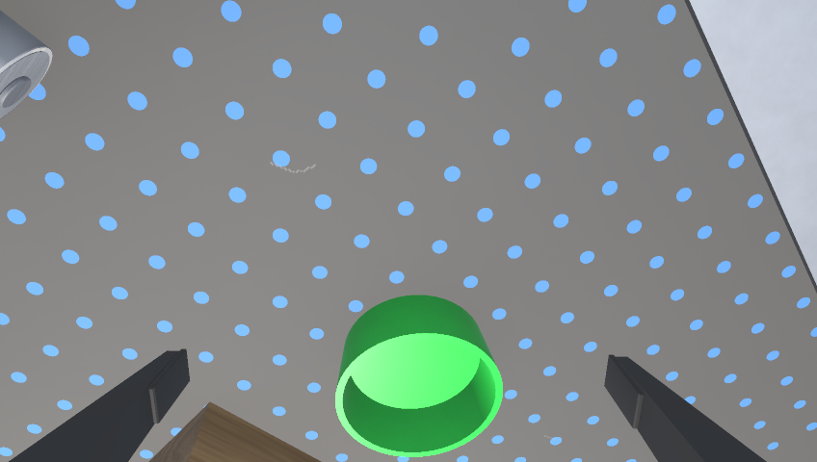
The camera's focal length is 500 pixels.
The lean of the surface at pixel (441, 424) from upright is 4 degrees.
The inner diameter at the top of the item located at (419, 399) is 4.9 centimeters.
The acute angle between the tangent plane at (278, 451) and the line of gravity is 0 degrees.
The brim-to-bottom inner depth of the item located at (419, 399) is 1.8 centimeters.
